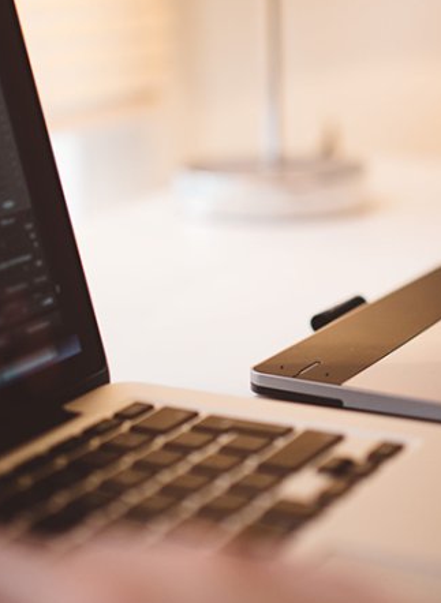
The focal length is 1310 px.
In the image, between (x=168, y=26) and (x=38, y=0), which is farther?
(x=168, y=26)

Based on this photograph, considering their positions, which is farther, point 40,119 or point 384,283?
point 384,283

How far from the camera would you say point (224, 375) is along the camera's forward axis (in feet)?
2.98

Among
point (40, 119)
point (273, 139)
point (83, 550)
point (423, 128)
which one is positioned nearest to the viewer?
point (83, 550)

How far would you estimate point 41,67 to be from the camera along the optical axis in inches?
69.8

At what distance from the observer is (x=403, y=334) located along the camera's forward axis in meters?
0.87

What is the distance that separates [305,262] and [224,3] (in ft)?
2.96

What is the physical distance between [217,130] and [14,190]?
143 centimetres

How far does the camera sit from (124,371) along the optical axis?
3.02 ft

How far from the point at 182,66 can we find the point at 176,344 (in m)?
1.19

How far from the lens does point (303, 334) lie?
3.28 feet

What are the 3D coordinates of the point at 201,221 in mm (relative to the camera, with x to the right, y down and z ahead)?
(-21, -88, 1438)

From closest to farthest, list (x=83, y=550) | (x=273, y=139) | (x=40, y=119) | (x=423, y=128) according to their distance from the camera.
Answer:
(x=83, y=550)
(x=40, y=119)
(x=273, y=139)
(x=423, y=128)

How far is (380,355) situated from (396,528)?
0.28 m

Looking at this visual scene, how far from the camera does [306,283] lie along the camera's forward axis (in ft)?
3.81

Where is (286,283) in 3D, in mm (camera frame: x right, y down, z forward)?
(58, -16, 1162)

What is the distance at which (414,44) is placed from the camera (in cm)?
187

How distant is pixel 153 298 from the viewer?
113 centimetres

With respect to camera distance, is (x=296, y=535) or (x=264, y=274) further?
(x=264, y=274)

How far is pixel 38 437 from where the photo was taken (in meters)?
0.66

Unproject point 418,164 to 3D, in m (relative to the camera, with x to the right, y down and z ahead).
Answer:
(0.26, -0.18, 1.74)

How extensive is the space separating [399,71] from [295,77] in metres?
0.17

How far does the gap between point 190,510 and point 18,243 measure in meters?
0.20
